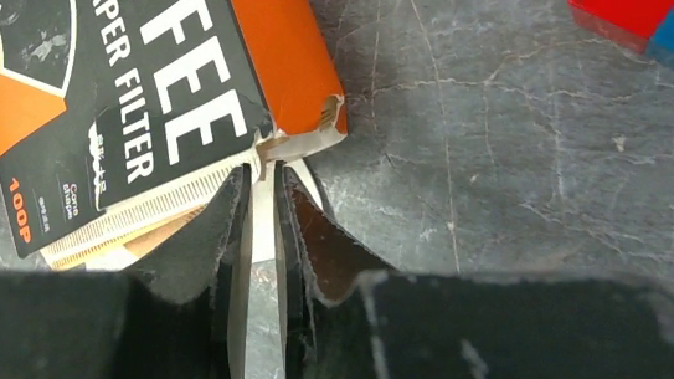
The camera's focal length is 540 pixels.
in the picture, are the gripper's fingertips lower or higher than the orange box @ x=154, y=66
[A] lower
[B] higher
[A] lower
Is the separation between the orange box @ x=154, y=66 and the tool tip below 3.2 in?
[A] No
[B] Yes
[B] Yes
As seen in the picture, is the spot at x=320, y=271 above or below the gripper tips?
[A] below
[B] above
[A] below
